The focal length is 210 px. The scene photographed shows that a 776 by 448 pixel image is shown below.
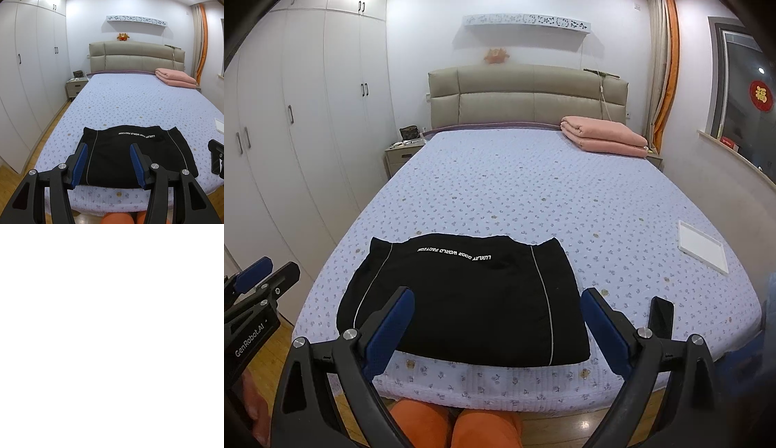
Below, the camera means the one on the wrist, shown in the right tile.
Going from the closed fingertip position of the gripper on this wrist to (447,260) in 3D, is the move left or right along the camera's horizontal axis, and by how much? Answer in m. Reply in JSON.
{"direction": "left", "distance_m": 0.110}

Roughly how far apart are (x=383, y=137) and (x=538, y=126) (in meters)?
1.535

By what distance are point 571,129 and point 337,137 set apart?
1784 mm

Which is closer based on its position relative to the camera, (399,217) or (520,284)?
(520,284)

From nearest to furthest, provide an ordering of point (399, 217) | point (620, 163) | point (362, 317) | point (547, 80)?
point (362, 317) → point (399, 217) → point (620, 163) → point (547, 80)

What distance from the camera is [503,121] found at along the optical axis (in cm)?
168.0

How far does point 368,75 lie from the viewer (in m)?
1.292

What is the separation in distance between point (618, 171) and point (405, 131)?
78.33 inches

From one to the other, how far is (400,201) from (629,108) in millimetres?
2269

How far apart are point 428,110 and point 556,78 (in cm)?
130.5

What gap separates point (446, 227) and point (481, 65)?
1659mm

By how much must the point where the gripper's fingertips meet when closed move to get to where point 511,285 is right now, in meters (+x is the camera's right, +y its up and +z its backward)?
(0.022, -0.070, -0.272)

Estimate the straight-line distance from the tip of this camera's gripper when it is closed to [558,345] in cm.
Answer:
26.1

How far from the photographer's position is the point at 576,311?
1.160 feet

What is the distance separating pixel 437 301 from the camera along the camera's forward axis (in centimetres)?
36.9

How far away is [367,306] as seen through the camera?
0.355m

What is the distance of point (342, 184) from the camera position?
1.324 meters

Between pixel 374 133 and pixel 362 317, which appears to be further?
pixel 374 133

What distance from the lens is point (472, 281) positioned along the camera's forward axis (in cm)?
40.7

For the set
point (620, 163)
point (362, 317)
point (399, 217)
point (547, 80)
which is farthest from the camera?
point (547, 80)

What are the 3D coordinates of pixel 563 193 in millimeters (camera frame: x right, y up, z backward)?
(263, 149, -836)

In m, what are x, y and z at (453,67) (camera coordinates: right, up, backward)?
(-0.446, 1.578, -1.578)

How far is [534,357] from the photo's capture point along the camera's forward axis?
30.9 centimetres

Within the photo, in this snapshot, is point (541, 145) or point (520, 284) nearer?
point (520, 284)

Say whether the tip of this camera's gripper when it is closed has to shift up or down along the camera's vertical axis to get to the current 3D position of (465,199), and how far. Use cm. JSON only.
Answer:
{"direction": "up", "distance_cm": 15.6}

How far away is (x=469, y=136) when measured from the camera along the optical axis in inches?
60.27

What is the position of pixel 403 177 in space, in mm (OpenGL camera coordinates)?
(-495, 272, -1001)
